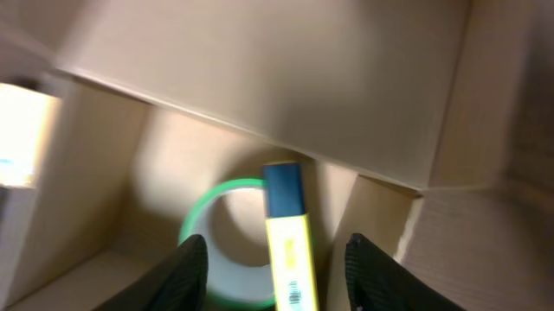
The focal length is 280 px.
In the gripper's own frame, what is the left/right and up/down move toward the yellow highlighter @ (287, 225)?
0.8 cm to the right, 3.7 cm down.
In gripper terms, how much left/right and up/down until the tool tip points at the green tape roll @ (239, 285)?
2.7 cm to the left, 11.0 cm down.
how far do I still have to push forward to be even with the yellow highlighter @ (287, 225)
6.3 cm.
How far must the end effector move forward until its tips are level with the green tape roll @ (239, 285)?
8.1 cm.
